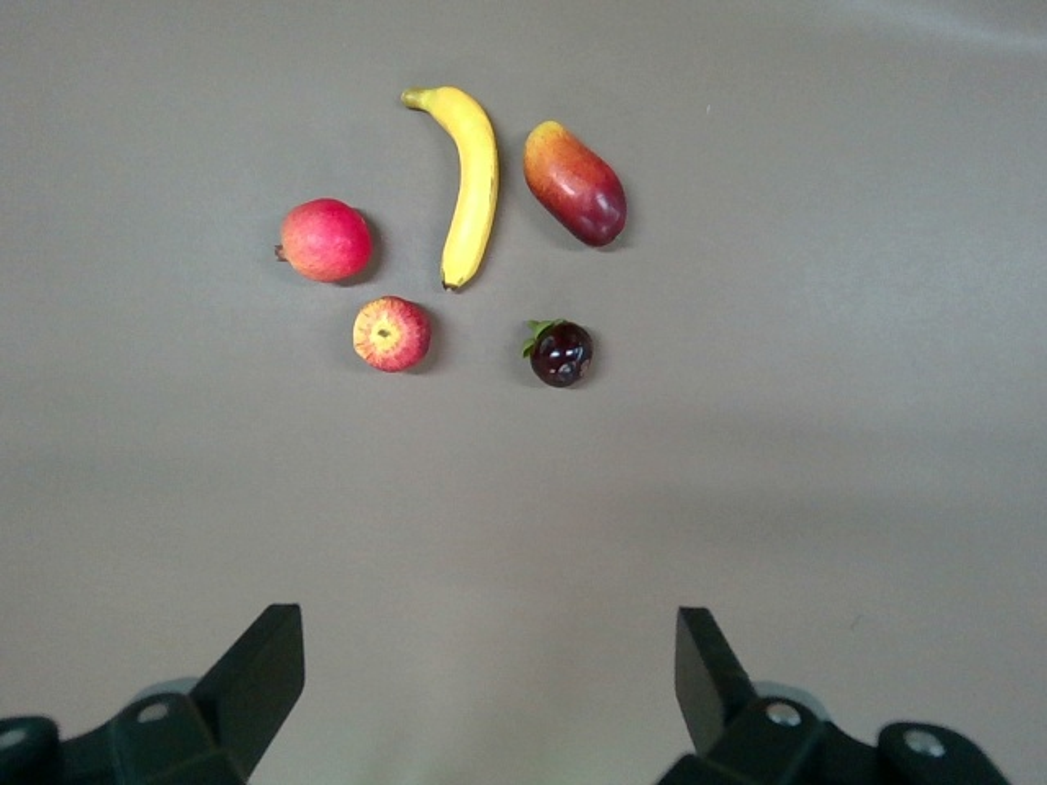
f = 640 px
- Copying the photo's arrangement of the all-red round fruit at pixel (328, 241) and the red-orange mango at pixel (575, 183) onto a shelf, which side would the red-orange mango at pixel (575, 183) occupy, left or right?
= right
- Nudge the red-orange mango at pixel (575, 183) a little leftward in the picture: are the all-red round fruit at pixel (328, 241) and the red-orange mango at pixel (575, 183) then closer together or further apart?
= closer together
